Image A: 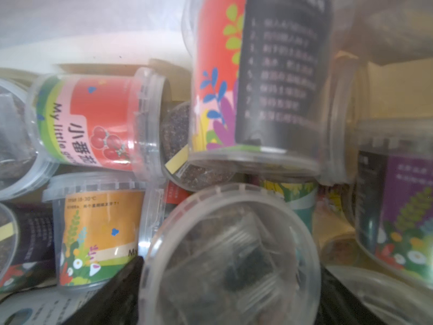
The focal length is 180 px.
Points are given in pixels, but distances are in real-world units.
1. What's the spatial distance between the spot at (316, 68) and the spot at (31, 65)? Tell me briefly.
Just about 15.3 centimetres.
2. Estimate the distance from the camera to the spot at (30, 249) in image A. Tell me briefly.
11.7 centimetres from the camera.
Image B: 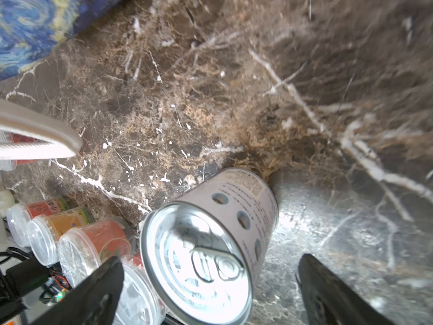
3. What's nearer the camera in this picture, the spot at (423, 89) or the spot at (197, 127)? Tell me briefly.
That would be the spot at (423, 89).
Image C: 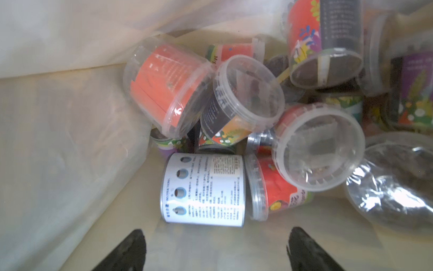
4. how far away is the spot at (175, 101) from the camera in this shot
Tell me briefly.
Depth: 14.8 centimetres.
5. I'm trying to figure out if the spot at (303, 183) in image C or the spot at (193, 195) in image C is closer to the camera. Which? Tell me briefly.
The spot at (303, 183) in image C is closest.
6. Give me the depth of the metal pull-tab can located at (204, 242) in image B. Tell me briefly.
About 9.7 centimetres from the camera.
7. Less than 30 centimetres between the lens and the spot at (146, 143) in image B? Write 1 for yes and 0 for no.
1
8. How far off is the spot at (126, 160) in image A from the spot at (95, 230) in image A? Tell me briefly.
I'd say 4.5 centimetres.
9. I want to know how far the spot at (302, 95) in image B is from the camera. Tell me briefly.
Approximately 13.6 centimetres.
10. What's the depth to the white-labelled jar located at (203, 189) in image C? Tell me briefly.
Roughly 17.3 centimetres.
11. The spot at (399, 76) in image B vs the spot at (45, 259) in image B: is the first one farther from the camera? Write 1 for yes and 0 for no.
0
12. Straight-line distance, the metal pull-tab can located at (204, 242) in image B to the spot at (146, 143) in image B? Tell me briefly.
It's about 15.3 centimetres.
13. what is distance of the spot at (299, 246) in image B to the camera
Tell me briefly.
About 15.6 centimetres.
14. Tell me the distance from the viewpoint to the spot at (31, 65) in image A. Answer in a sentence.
The camera is 11.0 centimetres from the spot at (31, 65) in image A.
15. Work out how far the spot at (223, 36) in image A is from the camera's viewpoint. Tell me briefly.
I'd say 6.3 centimetres.
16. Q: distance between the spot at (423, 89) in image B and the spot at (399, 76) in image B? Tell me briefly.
About 1.3 centimetres apart.
